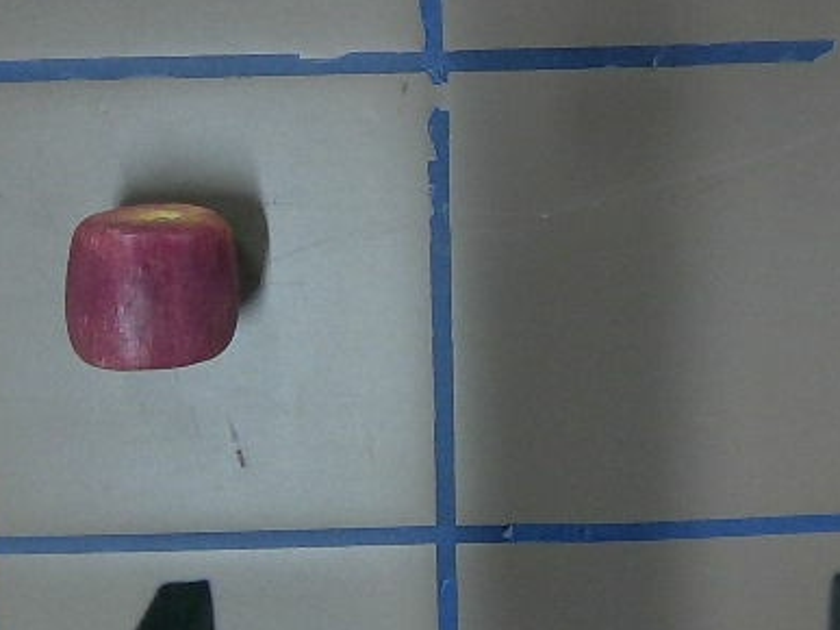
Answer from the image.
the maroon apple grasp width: 7.4 cm
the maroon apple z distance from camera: 42.4 cm
